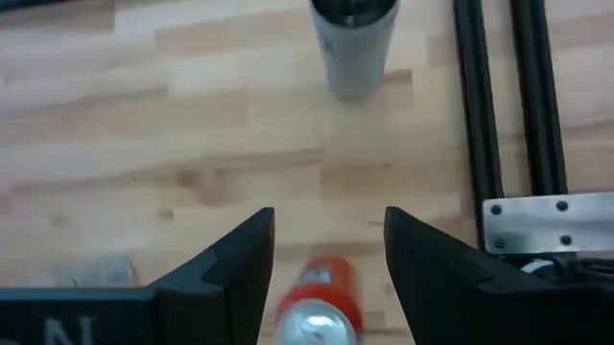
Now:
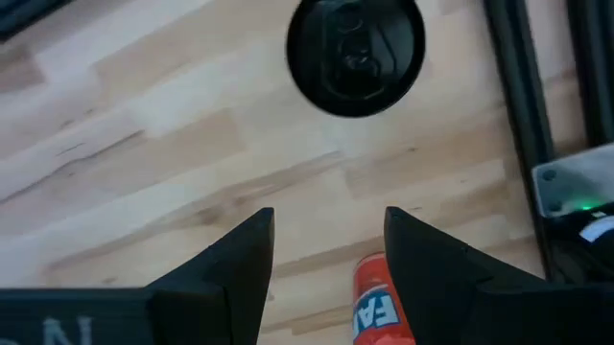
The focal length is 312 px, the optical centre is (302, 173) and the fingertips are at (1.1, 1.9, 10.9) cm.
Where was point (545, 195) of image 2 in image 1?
[491, 230]
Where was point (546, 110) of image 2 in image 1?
[499, 161]
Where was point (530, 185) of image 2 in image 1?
[480, 220]
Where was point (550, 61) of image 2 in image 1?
[504, 122]
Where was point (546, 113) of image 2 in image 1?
[498, 163]
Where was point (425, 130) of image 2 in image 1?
[399, 151]
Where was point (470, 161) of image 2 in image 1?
[432, 189]
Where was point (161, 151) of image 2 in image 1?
[174, 109]
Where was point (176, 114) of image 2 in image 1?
[201, 81]
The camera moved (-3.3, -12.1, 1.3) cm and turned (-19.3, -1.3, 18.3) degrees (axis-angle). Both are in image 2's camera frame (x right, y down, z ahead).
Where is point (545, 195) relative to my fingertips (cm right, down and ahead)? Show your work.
In image 1: (491, 230)
Lens distortion: small
Corrected for the turn = (491, 230) rotated by (19.3, 1.3, -18.3) degrees = (498, 59)
Shift in y = 59 - 195 = -136 px
Pixels from centre = 59 - 173 = -114 px
Depth = (focal length * move down - pixels from centre * move ahead) / shift = (312 * (-12.1) - (-114) * 1.3) / (-136) = (-3775.2 - (-148.2)) / (-136) = -3627 / (-136) = 26.7 cm
Right of the camera ≈ 21.1 cm
Down from the camera ≈ 2.0 cm
Offset = (right, down, depth) - fingertips = (21.1, 2.0, 26.7) - (1.1, 1.9, 10.9) = (20.0, 0.1, 15.8) cm
Between the fingers? no
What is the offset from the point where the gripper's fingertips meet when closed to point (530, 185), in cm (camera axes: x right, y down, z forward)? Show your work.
In image 1: (480, 220)
Lens distortion: small
Corrected for the turn = (480, 220) rotated by (19.3, 1.3, -18.3) degrees = (485, 52)
Shift in y = 52 - 185 = -133 px
Pixels from centre = 52 - 173 = -121 px
Depth = (focal length * move down - pixels from centre * move ahead) / shift = (312 * (-12.1) - (-121) * 1.3) / (-133) = (-3775.2 - (-157.3)) / (-133) = -3617.9 / (-133) = 27.2 cm
Right of the camera ≈ 20.1 cm
Down from the camera ≈ 1.1 cm
Offset = (right, down, depth) - fingertips = (20.1, 1.1, 27.2) - (1.1, 1.9, 10.9) = (19.0, -0.8, 16.3) cm
Between the fingers? no
